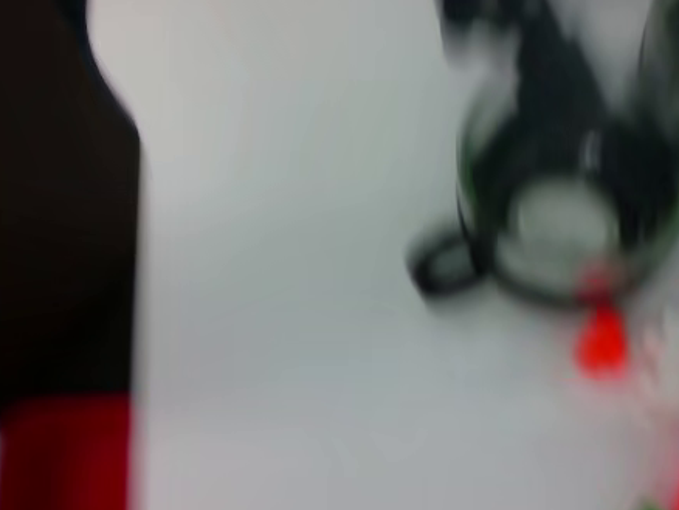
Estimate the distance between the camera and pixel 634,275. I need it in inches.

11.8

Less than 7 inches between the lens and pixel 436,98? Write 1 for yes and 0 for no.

0

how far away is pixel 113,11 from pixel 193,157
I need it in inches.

3.3

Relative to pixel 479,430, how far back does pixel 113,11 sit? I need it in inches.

3.7

